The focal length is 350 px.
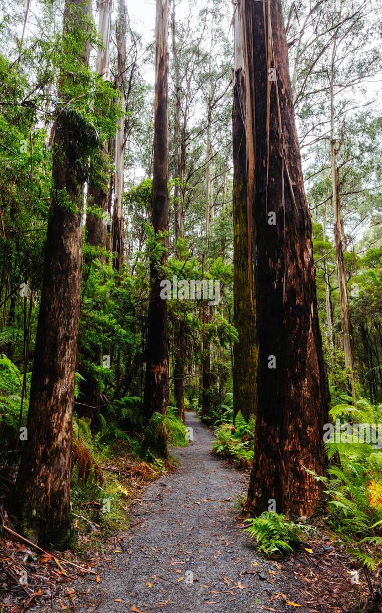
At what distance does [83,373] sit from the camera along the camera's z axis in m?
6.59

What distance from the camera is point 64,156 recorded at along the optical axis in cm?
330

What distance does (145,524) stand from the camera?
154 inches

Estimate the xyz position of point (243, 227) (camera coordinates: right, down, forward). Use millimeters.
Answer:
(1154, -1712, 7769)

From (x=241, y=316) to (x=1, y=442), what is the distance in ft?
17.4

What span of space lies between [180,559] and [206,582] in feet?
1.55

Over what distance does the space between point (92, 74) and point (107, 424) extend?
545 centimetres

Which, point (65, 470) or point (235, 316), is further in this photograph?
point (235, 316)

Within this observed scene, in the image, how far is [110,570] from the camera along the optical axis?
114 inches

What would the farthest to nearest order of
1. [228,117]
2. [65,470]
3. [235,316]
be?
[228,117] → [235,316] → [65,470]

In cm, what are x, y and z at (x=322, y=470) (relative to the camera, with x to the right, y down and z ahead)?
(133, 165, 350)

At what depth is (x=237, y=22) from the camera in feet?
16.8

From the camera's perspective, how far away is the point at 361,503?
284 cm

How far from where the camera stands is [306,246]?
389cm

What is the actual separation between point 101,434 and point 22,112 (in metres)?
4.97

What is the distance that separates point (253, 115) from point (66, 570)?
16.1 feet

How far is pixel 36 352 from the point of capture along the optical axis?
318 cm

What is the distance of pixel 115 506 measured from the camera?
411 centimetres

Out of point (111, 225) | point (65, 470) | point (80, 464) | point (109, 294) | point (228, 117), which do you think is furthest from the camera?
point (228, 117)

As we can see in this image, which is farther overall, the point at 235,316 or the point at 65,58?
the point at 235,316

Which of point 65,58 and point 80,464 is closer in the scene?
point 65,58

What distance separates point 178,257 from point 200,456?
15.9ft

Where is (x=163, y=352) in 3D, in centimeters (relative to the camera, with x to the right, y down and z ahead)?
(-58, 95, 724)
